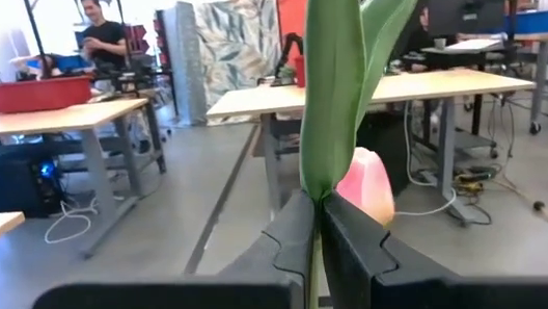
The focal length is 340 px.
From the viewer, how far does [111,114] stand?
210.2cm

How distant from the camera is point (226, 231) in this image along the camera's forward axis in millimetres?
2309

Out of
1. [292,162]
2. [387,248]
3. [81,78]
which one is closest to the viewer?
[387,248]

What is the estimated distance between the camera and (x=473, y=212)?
216.4cm

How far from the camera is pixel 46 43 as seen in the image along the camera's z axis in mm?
3378

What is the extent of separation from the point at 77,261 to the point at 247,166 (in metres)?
1.637

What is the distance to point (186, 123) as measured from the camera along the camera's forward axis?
510.3 centimetres

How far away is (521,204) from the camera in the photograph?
217.5 cm

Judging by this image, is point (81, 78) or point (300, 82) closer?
point (300, 82)

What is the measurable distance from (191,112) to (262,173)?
2.266 m

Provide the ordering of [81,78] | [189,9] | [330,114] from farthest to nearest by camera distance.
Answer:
[189,9], [81,78], [330,114]

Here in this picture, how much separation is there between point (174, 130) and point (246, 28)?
1799 millimetres

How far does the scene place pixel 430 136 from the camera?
310.5 cm

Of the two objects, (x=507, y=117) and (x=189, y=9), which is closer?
(x=507, y=117)

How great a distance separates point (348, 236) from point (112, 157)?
320.9cm

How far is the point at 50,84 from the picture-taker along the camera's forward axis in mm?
2357

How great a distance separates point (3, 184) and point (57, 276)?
1.176 metres

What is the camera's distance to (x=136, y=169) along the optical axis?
2869mm

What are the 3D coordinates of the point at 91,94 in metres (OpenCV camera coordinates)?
(-1.472, -0.488, 2.747)

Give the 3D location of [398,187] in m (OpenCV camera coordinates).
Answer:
(0.904, 0.241, 2.421)

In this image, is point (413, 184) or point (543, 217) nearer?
point (543, 217)

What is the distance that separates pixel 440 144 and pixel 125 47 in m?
2.850

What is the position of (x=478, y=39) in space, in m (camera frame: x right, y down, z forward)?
(1.719, -0.966, 2.711)
